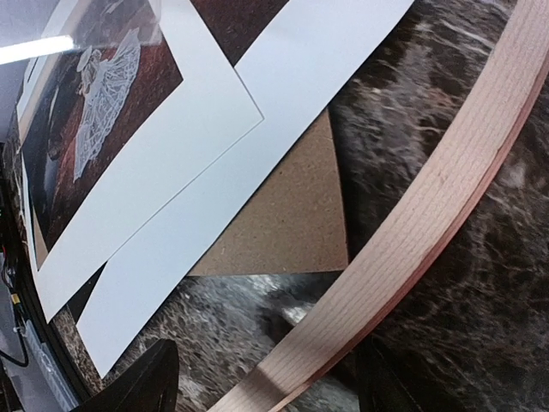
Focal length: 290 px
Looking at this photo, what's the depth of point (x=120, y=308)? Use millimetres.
163
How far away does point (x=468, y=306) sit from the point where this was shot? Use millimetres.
79
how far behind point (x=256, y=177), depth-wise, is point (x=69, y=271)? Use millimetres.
84
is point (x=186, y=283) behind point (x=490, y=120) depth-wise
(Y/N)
Y
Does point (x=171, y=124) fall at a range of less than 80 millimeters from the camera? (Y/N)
N
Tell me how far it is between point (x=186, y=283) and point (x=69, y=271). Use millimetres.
138
